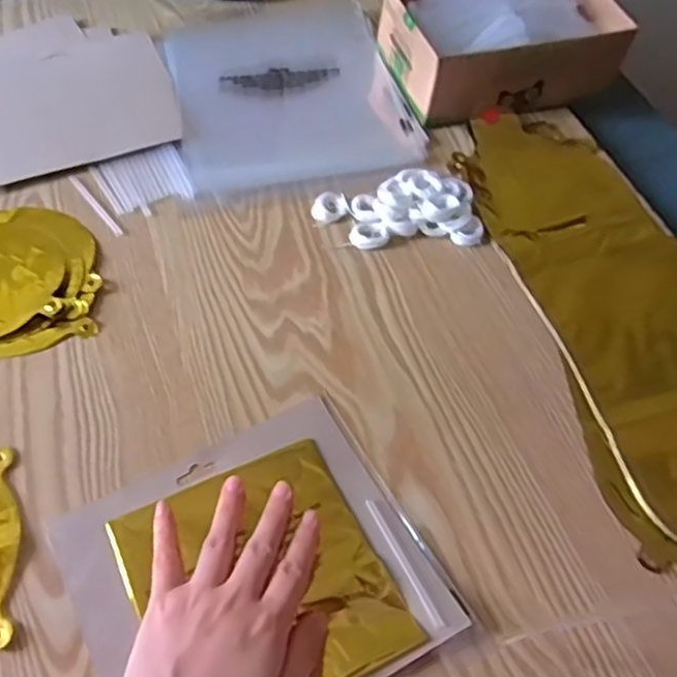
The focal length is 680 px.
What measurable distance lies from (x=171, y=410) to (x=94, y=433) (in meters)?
0.053

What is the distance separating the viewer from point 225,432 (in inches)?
17.56

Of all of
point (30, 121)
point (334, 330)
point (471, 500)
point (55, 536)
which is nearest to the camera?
point (55, 536)

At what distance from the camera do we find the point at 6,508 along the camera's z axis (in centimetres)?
40.0

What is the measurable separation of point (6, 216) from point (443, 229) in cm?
35.5

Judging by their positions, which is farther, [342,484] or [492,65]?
[492,65]

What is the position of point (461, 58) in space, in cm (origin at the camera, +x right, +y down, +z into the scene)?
(9.9, -23.2, 57.8)

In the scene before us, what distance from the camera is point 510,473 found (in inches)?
18.00

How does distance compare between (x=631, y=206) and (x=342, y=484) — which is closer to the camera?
(x=342, y=484)

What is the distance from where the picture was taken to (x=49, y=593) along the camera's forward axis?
38.0 cm

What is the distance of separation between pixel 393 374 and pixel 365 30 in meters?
0.393

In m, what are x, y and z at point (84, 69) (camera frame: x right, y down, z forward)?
(-0.247, -0.262, 0.630)

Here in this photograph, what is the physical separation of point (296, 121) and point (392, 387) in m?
0.285

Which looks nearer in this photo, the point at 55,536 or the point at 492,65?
the point at 55,536

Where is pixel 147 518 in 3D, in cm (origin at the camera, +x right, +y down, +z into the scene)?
(-11.5, 10.8, 40.1)

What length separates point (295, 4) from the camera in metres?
0.720

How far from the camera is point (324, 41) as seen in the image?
682mm

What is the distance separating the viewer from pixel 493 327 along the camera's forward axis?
1.695 ft

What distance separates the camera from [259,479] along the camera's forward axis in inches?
16.97

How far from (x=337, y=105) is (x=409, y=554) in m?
0.418

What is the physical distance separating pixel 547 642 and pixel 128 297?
34.9 cm

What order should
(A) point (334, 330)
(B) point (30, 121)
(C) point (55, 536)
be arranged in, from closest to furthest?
(C) point (55, 536), (A) point (334, 330), (B) point (30, 121)

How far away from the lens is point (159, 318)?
491 mm
